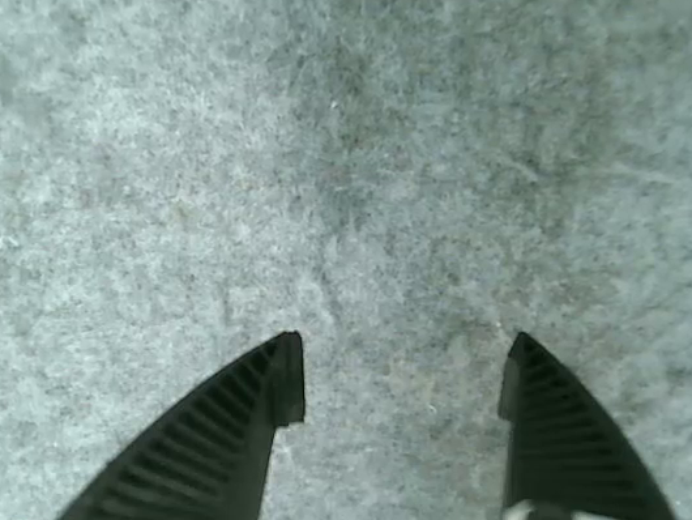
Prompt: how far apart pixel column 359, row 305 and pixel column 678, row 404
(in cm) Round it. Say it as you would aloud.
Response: Ten centimetres.

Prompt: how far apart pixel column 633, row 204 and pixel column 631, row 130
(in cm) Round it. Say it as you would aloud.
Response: Two centimetres.

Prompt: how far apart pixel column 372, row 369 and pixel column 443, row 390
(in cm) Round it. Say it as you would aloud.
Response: Two centimetres.

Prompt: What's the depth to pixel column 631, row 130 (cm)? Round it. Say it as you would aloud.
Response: Thirteen centimetres.

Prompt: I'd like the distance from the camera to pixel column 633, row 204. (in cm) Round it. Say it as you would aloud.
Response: Fourteen centimetres.

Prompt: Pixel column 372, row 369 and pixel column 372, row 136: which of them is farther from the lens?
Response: Pixel column 372, row 369.

